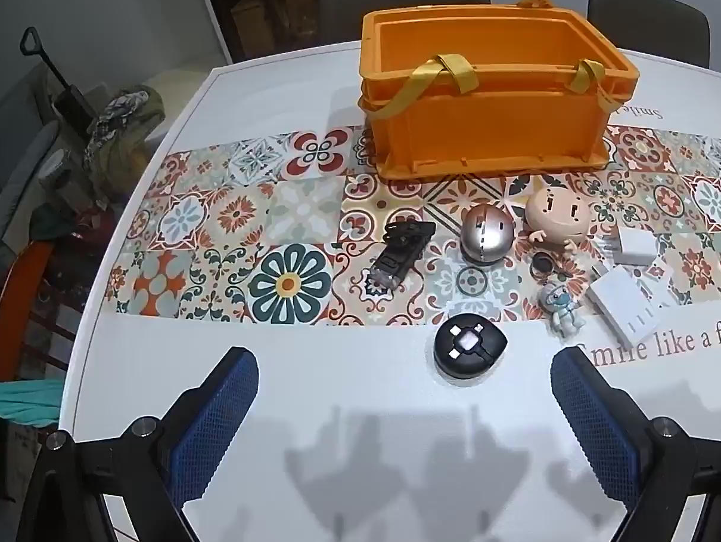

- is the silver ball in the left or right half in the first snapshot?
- Right.
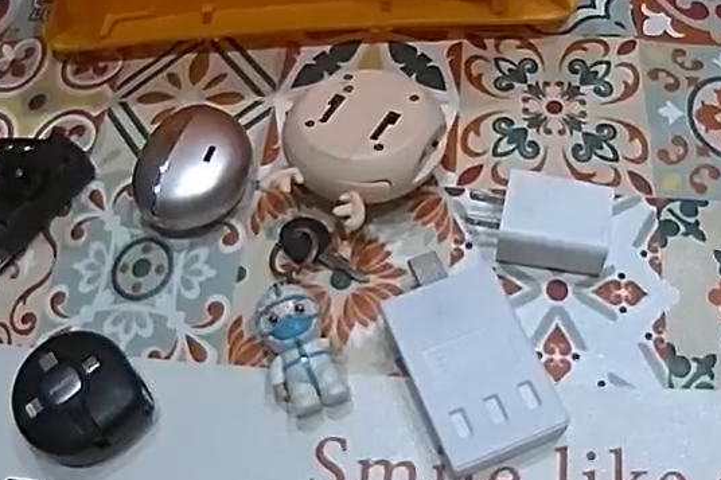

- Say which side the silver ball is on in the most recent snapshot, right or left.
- Left.
